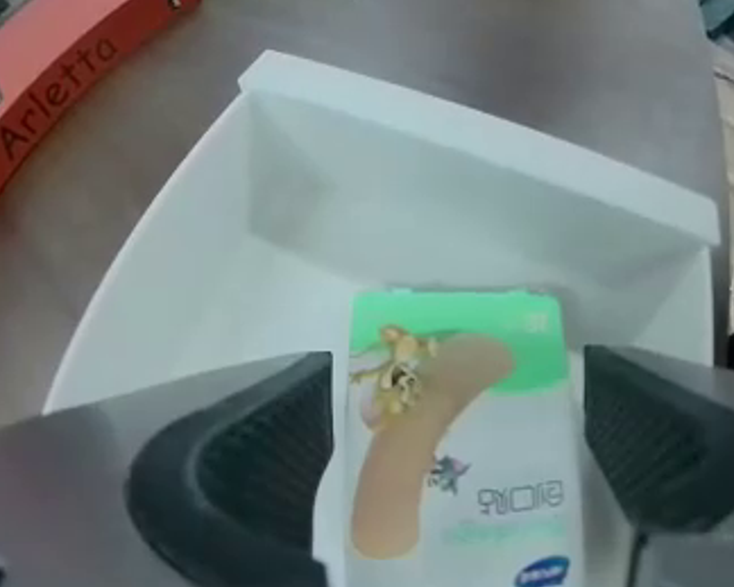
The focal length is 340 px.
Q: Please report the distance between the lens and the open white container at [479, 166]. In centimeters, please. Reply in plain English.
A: The camera is separated from the open white container at [479, 166] by 9.3 cm.
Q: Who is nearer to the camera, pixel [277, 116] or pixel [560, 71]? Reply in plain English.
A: Of pixel [277, 116] and pixel [560, 71], the camera is closer to pixel [277, 116].
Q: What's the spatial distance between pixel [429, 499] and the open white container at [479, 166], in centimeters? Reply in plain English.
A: A straight line from pixel [429, 499] to the open white container at [479, 166] would be 10.2 cm long.
